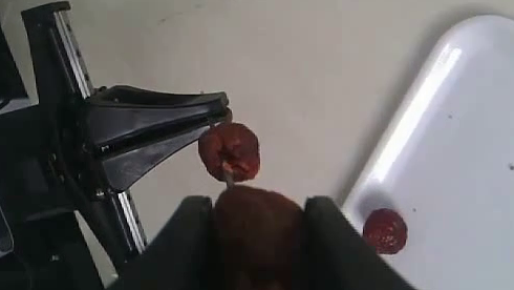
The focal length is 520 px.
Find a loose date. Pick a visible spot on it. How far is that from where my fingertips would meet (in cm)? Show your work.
Where the fingertips would meet: pixel (253, 228), depth: about 12.0 cm
Loose date: pixel (385, 231), depth: about 29.6 cm
Forward = object depth - fingertip depth = 29.6 - 12.0 = 17.6 cm
Right of the fingertips: about 7.4 cm
Down from the fingertips: about 4.8 cm
Straight-line distance = sqrt(forward^2 + right^2 + down^2) = sqrt(17.6^2 + 7.4^2 + 4.8^2) = 19.7 cm
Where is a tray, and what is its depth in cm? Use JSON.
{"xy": [510, 174], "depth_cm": 27.5}
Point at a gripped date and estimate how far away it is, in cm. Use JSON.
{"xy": [256, 264], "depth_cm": 10.2}
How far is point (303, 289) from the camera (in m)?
0.10
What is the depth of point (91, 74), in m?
0.69
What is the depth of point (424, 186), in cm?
30.9
